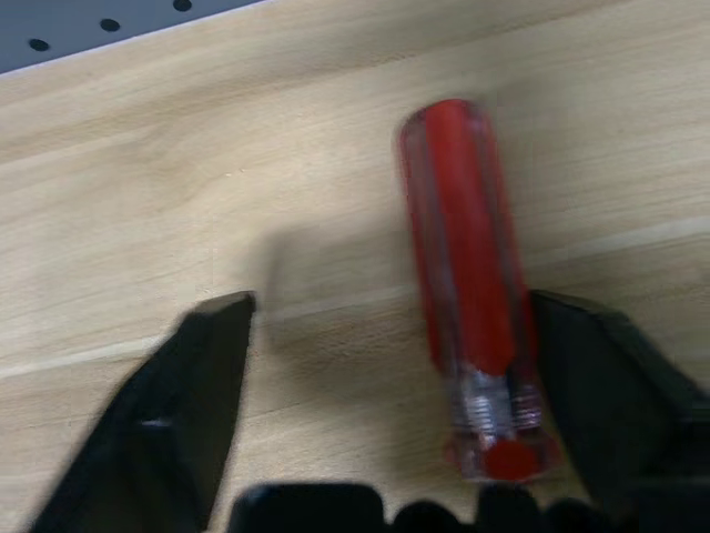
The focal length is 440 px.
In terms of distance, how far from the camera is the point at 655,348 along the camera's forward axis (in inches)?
2.72

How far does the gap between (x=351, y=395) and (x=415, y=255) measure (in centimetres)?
3.9

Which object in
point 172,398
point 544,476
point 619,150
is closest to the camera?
point 172,398

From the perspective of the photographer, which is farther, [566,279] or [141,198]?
[141,198]

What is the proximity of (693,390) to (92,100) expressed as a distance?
181mm

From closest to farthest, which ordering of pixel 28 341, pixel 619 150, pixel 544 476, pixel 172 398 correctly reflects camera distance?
pixel 172 398 → pixel 544 476 → pixel 619 150 → pixel 28 341

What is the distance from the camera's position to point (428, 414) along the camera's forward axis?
0.351 feet

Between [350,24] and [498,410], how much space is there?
0.120 m

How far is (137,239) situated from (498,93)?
0.383ft

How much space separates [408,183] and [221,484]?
0.076 meters

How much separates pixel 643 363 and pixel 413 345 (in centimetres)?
5.4

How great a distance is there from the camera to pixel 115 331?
0.131m

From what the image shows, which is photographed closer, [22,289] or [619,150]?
[619,150]

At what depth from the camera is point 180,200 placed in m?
0.135

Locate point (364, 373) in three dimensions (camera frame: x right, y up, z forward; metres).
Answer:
(0.003, -0.027, 0.112)

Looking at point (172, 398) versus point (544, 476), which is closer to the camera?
point (172, 398)

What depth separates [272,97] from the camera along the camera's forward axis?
0.448ft

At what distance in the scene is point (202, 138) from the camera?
0.454 feet

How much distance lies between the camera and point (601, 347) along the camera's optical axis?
0.073 metres

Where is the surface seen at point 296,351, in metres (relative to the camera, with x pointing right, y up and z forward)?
(-0.015, -0.022, 0.117)

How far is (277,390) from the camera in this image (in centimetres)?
11.5

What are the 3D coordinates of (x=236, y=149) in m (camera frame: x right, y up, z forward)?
(-0.036, 0.037, 0.135)

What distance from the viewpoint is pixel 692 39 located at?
0.387 ft
